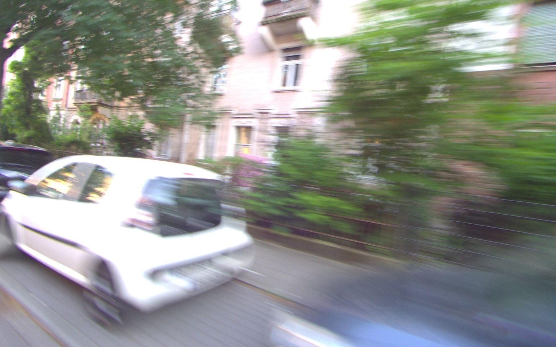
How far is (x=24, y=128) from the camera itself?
12569mm

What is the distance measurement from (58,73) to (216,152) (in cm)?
823

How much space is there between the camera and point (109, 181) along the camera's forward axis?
3.00 meters

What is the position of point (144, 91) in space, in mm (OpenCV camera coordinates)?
(-4927, -3172, 10432)

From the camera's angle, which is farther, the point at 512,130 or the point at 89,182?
the point at 512,130

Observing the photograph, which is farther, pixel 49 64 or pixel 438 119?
pixel 49 64

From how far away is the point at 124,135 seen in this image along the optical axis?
14.8m

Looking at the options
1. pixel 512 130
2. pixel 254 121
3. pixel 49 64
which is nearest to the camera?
pixel 512 130

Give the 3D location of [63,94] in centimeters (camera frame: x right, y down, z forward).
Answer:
(-1830, -709, 2426)

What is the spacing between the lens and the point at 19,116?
12274mm

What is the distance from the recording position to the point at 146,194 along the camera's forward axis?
263 cm

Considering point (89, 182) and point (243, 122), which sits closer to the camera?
point (89, 182)

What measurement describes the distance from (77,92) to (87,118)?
362 cm

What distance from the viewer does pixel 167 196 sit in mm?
2824

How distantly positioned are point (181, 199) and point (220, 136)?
10968mm

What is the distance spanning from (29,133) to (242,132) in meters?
8.95

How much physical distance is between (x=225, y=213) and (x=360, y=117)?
3008mm

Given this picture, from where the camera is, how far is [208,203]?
365 cm

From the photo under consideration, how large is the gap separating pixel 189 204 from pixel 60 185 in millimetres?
1586

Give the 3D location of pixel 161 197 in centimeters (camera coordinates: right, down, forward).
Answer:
(-114, 15, 276)

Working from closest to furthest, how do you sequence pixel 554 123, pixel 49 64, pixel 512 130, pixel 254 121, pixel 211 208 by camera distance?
pixel 211 208 < pixel 512 130 < pixel 554 123 < pixel 49 64 < pixel 254 121

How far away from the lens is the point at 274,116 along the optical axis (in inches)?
508

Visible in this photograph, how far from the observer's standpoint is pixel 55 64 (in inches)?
255
